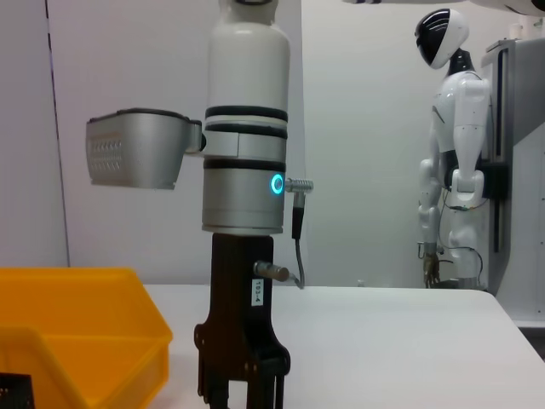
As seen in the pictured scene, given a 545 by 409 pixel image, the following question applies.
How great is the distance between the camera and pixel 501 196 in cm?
184.1

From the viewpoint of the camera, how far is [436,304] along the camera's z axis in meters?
0.681

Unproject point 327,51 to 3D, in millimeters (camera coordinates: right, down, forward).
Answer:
(263, -676, 2268)

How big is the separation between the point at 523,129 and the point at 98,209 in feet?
4.922

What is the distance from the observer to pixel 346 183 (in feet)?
7.618

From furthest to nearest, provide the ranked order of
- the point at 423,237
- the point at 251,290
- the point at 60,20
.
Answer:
1. the point at 423,237
2. the point at 60,20
3. the point at 251,290

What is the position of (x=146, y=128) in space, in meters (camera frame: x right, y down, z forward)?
(-0.067, -0.043, 0.288)

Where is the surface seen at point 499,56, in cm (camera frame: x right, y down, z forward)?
(78.7, -50.8, 177.4)

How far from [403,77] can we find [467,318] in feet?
5.857

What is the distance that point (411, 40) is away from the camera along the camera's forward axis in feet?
7.275

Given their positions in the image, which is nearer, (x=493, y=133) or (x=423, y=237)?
(x=493, y=133)

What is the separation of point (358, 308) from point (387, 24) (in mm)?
1830

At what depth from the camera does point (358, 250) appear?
2.362 m

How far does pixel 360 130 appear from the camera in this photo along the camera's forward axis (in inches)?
90.15

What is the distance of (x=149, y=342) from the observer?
0.446 meters

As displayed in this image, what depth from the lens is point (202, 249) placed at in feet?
2.756

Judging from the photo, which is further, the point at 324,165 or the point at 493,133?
the point at 324,165

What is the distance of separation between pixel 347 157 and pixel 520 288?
2.840ft

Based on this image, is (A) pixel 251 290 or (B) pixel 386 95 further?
(B) pixel 386 95

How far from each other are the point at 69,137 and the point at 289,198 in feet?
1.195

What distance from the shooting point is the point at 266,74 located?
323 mm

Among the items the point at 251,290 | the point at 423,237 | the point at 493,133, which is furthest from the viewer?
the point at 423,237

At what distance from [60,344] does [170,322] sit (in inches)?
8.21
